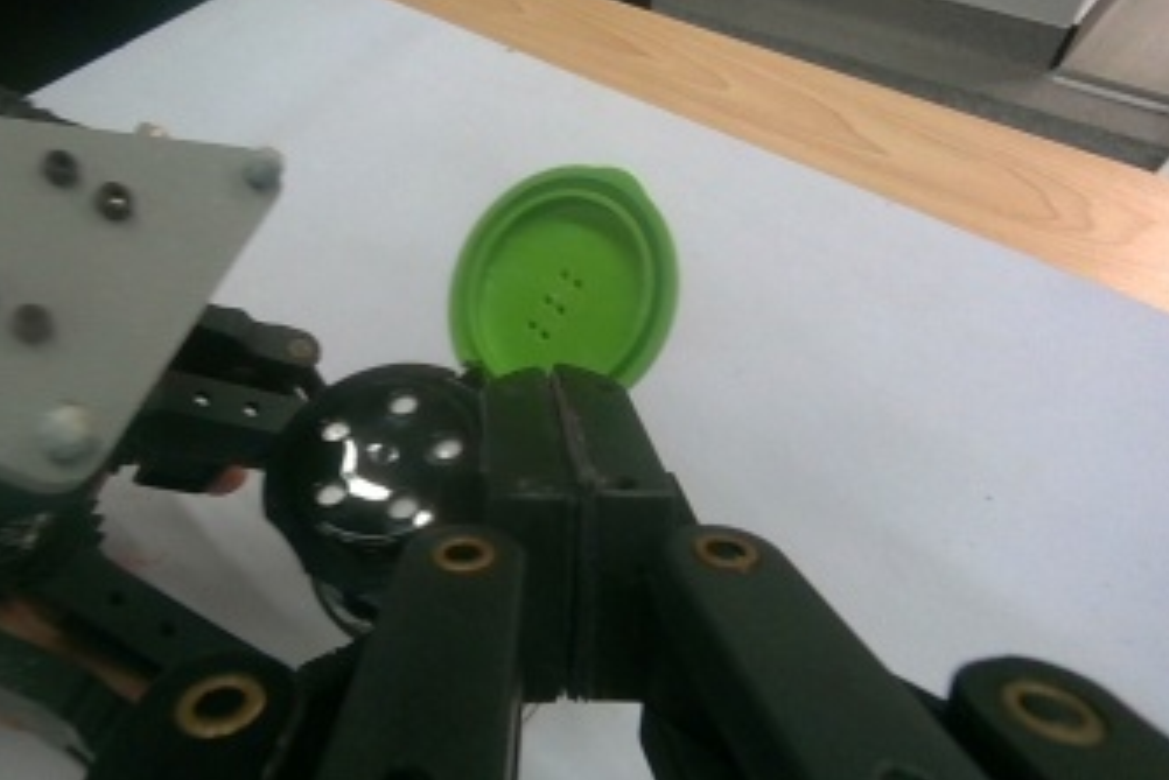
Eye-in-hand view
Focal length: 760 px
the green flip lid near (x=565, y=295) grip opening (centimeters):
3.7
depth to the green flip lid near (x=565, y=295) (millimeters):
124
